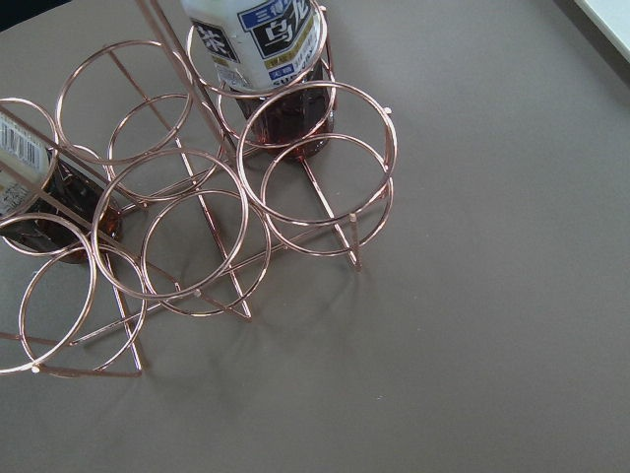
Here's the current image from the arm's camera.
The depth at the spot at pixel (332, 325) is 33 cm.
In this image, the depth of the spot at pixel (515, 147) is roughly 36 cm.
The segment joining the spot at pixel (305, 415) and the spot at pixel (29, 223) has a length of 22 cm.
The segment joining the spot at pixel (332, 325) and the spot at pixel (24, 430) has a length of 24 cm.
The distance between the camera and the spot at pixel (283, 97) comes out to 28 cm.
The distance between the camera and the spot at pixel (321, 307) comes out to 34 cm.
Of the spot at pixel (24, 430) and the spot at pixel (29, 223), the one nearer the lens is the spot at pixel (29, 223).
Looking through the camera, the spot at pixel (305, 415) is about 32 cm away.
